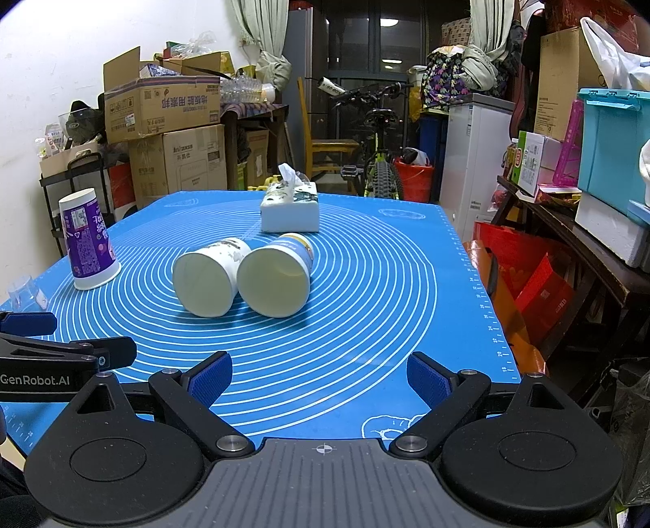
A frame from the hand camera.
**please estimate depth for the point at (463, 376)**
Approximately 8.9 centimetres.

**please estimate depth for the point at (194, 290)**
Approximately 27.0 centimetres.

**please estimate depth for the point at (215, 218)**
Approximately 53.4 centimetres.

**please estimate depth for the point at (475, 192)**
Approximately 132.1 centimetres.

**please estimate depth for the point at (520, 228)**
Approximately 106.0 centimetres.

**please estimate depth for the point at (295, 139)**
Approximately 214.6 centimetres.

